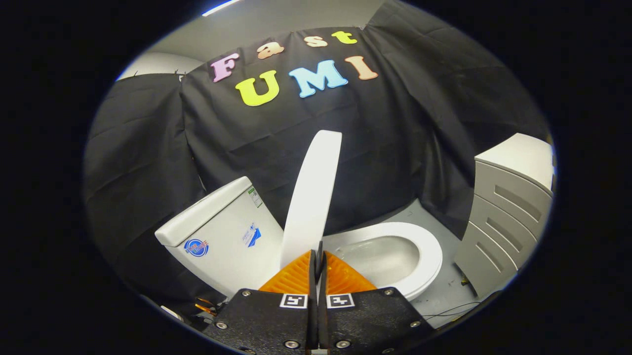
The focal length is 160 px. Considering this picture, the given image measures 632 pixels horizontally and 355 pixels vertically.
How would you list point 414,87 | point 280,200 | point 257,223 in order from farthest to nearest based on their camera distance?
point 280,200 > point 414,87 > point 257,223

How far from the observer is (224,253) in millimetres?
277

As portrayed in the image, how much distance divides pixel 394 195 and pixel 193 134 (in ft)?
5.583

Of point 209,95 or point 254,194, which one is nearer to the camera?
point 254,194

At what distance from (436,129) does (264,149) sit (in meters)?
1.135

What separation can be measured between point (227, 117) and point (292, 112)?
493 millimetres

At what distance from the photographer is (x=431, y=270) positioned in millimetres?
228

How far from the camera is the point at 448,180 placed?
0.774 metres

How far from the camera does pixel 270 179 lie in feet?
3.577

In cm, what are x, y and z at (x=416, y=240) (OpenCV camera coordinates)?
(25.8, 18.6, 34.1)

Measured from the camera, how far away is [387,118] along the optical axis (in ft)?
3.221

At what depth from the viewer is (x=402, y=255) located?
14.88 inches

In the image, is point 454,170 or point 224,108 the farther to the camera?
point 224,108

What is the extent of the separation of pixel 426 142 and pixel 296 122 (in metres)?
0.908

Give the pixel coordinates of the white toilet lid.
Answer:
(313, 197)

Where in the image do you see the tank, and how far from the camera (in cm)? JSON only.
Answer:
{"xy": [222, 231], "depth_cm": 30.7}

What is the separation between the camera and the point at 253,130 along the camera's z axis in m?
0.987

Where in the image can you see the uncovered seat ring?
(429,256)

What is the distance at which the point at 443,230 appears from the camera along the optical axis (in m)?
0.767

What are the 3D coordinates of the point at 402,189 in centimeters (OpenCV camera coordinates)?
(65.6, 8.1, 115.2)
